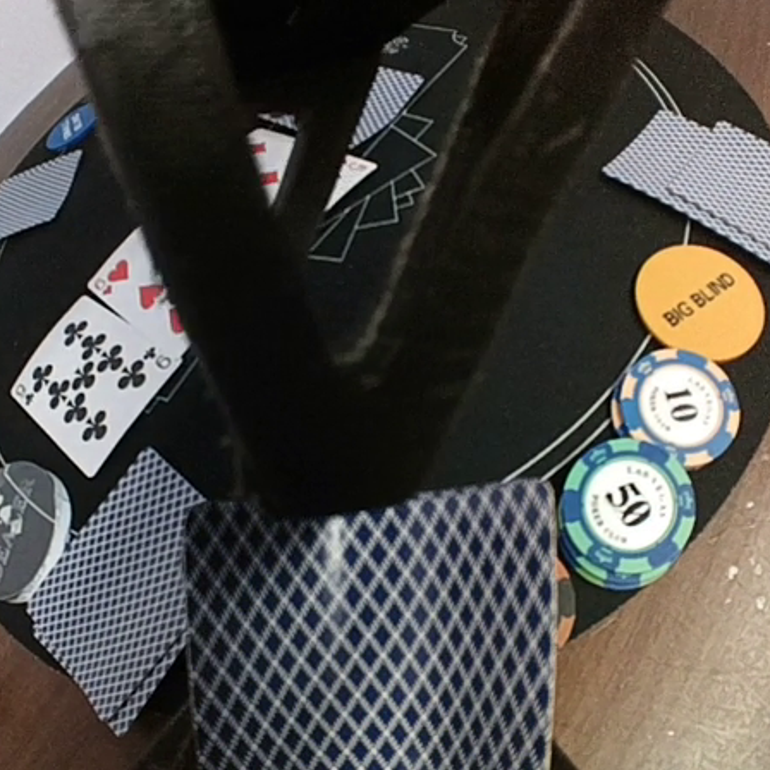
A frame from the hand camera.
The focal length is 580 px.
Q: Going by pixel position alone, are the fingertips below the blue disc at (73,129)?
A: yes
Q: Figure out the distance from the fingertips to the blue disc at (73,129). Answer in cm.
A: ~41.6 cm
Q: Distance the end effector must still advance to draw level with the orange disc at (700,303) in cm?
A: ~11.2 cm
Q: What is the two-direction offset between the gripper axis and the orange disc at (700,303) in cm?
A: 11.8 cm to the right, 5.3 cm up
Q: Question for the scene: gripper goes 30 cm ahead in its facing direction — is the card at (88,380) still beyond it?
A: no
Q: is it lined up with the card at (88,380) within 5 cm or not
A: no
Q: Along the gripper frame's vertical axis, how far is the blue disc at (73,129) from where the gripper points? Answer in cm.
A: 13.5 cm up
